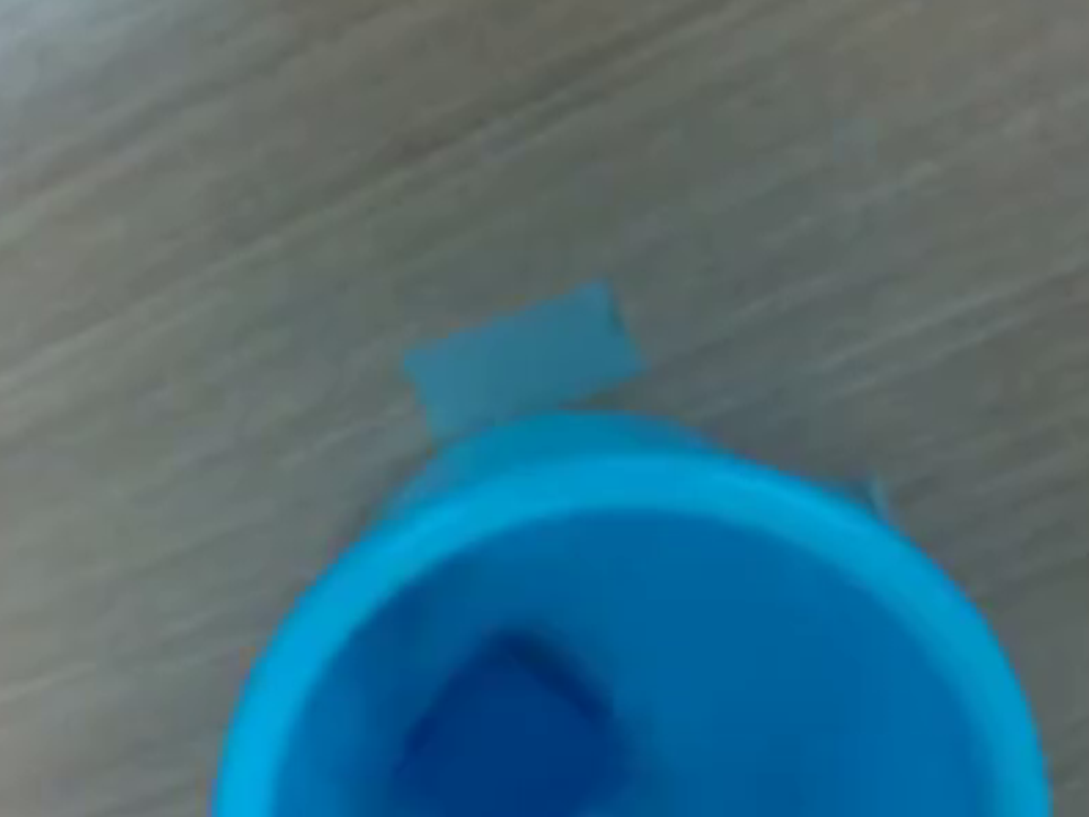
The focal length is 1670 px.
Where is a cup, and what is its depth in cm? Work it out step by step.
Pixel: (279, 713)
Edge pixels: (229, 730), (1035, 730)
Size in the image = 1035 − 229 = 806 px
Real size ≈ 9.6 cm
Distance = focal length × real size ÷ size in the image = 1670 × 9.6 ÷ 806 = 19.9 cm
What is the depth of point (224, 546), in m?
0.270
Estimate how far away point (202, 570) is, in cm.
27.1
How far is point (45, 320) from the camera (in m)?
0.261
